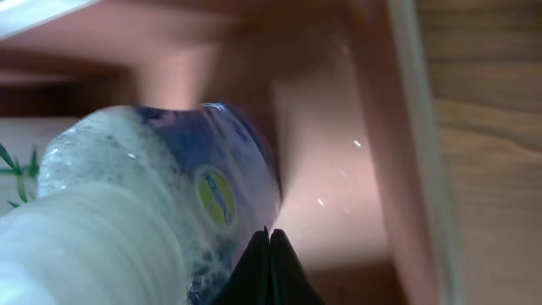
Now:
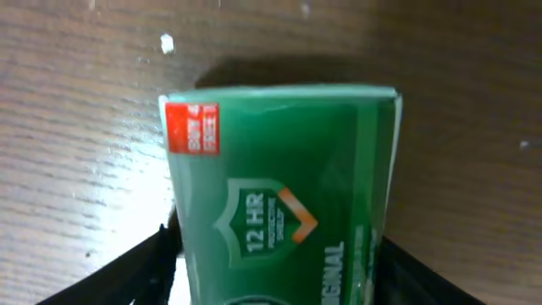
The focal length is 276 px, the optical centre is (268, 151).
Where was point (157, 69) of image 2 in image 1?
out of view
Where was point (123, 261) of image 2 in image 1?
on the gripper
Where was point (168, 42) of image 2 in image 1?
out of view
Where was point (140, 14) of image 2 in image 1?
out of view
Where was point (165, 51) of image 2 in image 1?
out of view
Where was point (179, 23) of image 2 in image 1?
out of view
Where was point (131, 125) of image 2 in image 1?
out of view
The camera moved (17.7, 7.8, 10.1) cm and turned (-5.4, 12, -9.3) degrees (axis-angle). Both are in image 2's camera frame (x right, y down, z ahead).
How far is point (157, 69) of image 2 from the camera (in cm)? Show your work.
Match in image 1: out of view, so can't triangulate
Depth by eye ≈ 8.3 cm
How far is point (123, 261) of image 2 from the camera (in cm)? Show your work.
Match in image 1: it moves with the camera, so can't triangulate
Depth by eye ≈ 6.8 cm
